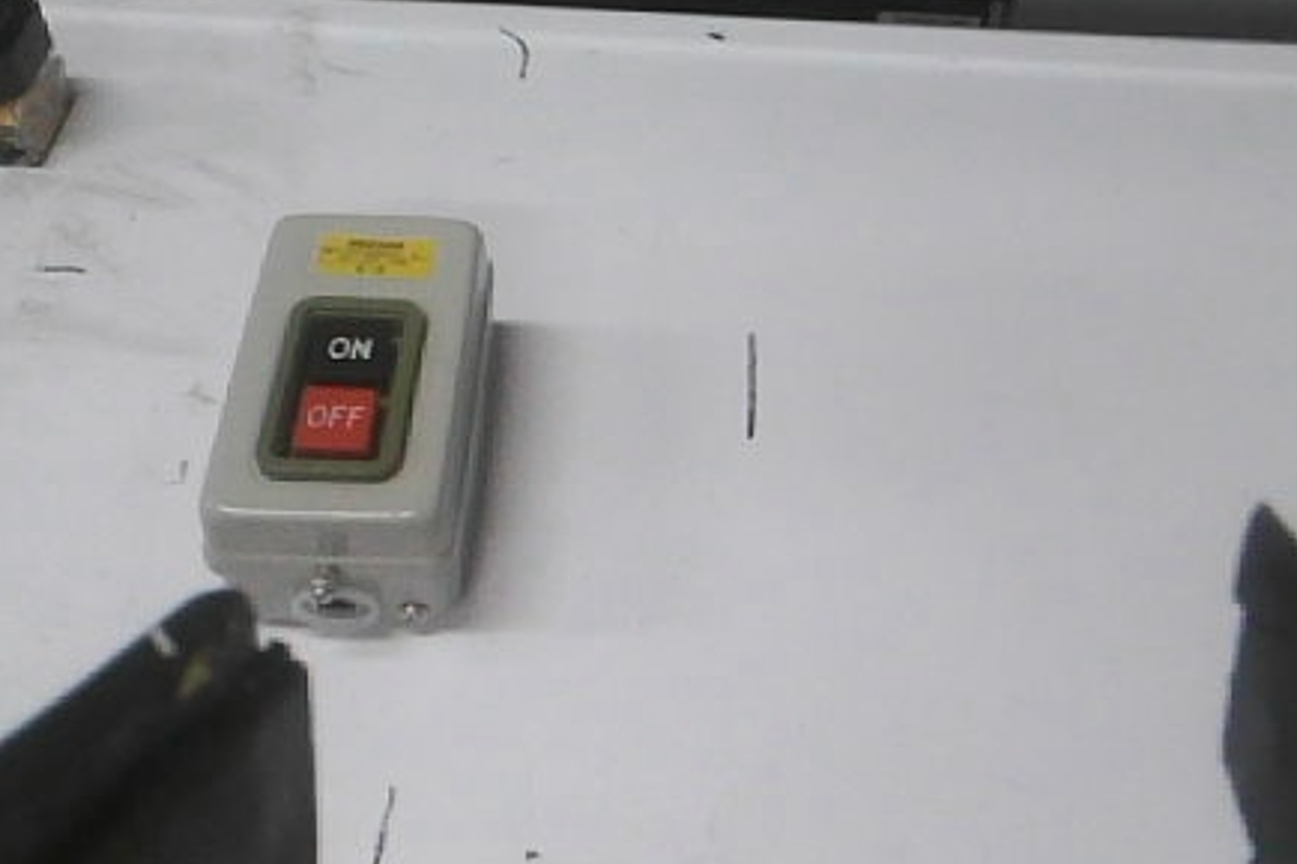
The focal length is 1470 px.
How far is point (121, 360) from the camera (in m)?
0.42
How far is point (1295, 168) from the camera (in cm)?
49.8
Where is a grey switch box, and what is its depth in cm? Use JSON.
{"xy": [342, 473], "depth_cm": 33.7}
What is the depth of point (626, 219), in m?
0.47
